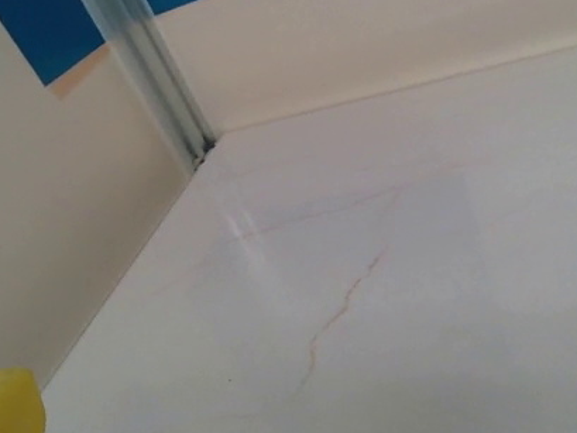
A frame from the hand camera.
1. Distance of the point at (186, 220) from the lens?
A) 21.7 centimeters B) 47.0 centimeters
B) 47.0 centimeters
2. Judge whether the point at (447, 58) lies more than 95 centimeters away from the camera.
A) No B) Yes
A) No
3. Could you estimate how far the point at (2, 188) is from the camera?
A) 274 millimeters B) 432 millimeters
B) 432 millimeters
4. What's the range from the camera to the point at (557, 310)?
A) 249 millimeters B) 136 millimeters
A) 249 millimeters
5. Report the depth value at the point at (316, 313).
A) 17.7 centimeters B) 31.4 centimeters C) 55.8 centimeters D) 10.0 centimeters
B) 31.4 centimeters
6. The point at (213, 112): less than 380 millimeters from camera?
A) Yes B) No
B) No
